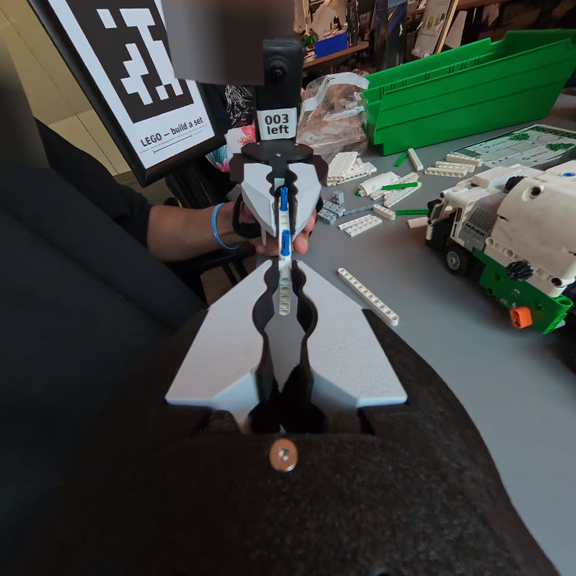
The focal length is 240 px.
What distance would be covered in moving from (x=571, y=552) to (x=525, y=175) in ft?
0.782

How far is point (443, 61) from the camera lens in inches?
19.76

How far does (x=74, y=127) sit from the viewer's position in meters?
1.988

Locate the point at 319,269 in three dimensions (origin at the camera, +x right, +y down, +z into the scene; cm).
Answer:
(3.7, -2.3, 29.1)

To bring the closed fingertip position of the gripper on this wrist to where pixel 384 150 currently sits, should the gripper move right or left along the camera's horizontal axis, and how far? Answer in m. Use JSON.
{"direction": "right", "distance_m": 0.183}

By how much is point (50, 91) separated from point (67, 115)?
0.494ft

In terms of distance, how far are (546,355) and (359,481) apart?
21.1 cm

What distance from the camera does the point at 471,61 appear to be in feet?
1.627

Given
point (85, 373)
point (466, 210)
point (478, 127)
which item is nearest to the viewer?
point (85, 373)

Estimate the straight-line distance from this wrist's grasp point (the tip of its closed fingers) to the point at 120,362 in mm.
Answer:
160

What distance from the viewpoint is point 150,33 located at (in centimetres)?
41.0

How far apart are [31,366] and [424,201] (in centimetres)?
42.9

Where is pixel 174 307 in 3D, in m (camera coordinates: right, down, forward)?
(-0.123, 0.021, 0.263)

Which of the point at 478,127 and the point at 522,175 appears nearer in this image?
the point at 522,175

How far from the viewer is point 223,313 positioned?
94mm

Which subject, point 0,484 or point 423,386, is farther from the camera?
point 0,484

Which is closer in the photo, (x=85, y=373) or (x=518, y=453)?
(x=518, y=453)

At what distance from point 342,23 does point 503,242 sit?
5.675 m

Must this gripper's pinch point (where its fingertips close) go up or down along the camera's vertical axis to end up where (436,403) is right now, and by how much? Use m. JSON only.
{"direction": "down", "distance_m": 0.045}

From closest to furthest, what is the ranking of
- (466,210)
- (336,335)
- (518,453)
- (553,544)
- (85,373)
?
(336,335)
(553,544)
(518,453)
(85,373)
(466,210)

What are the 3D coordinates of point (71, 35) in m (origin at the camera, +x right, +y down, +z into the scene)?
(-0.297, -0.347, 0.332)

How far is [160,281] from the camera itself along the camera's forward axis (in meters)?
0.260

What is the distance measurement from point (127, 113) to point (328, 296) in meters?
0.509

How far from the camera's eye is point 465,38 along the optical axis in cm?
290.8

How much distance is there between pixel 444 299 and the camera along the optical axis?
221mm

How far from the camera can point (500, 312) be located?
7.88 inches

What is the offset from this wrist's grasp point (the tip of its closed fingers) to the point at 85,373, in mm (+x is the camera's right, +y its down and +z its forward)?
(-145, 77, 22)
